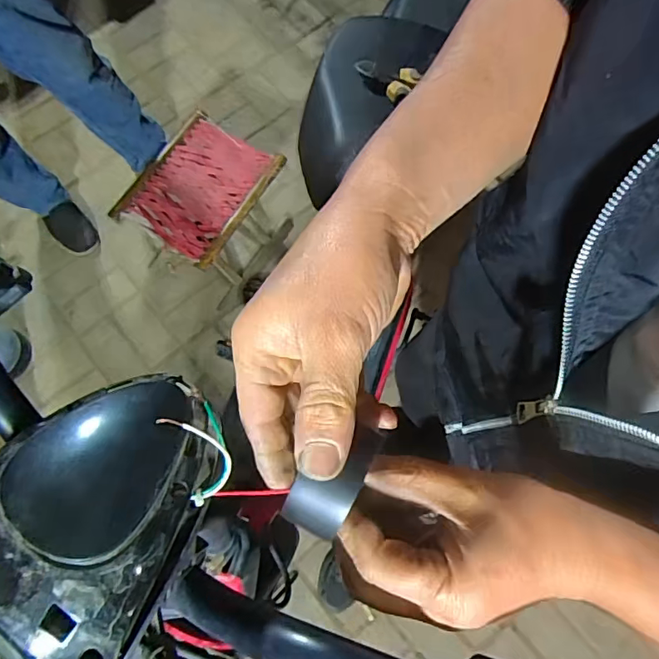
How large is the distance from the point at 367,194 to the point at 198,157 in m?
0.971

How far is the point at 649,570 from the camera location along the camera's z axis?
0.224 meters

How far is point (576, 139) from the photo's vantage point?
0.244 m

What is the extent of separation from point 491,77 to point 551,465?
0.218m

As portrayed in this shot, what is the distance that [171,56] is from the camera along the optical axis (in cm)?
150.4

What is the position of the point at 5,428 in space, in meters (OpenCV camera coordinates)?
(-0.181, 0.055, 0.278)

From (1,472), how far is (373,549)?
0.165 meters

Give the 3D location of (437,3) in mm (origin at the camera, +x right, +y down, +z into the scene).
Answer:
(184, -556, 849)

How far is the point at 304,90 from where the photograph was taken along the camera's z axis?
142.9 centimetres

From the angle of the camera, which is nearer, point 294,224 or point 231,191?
point 231,191

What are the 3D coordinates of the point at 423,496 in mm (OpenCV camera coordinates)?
(46, 81, 241)

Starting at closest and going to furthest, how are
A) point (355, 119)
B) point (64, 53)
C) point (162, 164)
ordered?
point (355, 119)
point (64, 53)
point (162, 164)

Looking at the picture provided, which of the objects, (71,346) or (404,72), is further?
(71,346)

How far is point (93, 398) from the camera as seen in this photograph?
231 millimetres

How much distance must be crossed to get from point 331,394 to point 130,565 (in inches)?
4.19

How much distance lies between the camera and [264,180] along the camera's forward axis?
41.82 inches

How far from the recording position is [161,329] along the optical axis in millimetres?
1271

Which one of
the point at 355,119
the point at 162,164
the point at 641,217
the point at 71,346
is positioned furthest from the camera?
the point at 71,346

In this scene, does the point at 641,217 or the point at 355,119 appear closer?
the point at 641,217

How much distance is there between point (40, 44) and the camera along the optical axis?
88.5 cm

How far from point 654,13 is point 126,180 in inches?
53.44

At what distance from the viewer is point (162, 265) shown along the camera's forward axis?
1.288 metres

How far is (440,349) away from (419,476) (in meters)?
0.296
